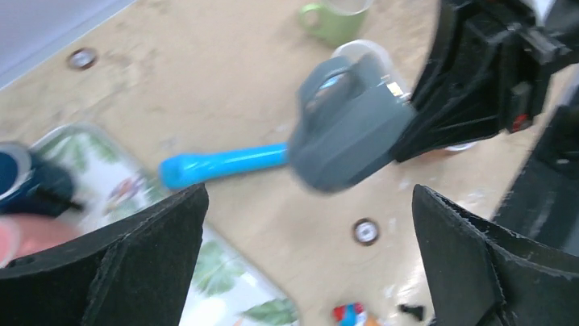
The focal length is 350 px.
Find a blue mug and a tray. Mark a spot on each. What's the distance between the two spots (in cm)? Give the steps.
Blue mug: at (27, 185), depth: about 39.2 cm
Tray: at (233, 297), depth: about 45.0 cm
Offset in the image plane: about 27.0 cm
Depth offset = 45.0 - 39.2 = 5.8 cm
Distance = sqrt(offset in the image plane^2 + depth offset^2) = sqrt(27.0^2 + 5.8^2) = 27.6 cm
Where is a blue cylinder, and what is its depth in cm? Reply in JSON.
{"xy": [188, 169], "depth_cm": 46.5}
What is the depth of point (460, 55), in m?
0.21
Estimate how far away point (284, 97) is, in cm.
57.6
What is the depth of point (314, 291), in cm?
47.0
